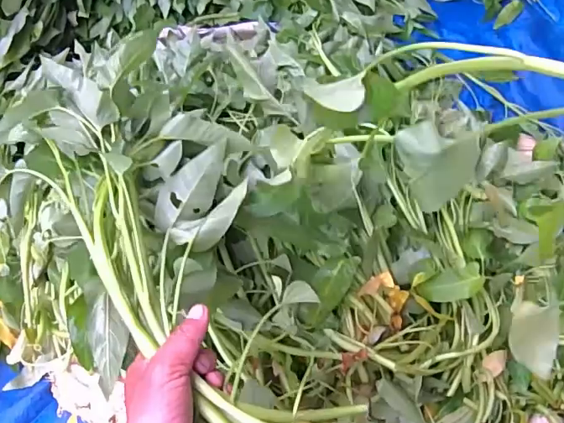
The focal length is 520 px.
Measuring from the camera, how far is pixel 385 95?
0.384 m

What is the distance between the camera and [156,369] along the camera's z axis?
0.380 meters

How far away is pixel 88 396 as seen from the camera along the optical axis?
79.0cm

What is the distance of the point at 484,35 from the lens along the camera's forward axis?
1.148 metres

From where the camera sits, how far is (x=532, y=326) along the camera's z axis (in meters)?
0.345

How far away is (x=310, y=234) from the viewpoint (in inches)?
27.04

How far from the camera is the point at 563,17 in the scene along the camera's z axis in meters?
1.172
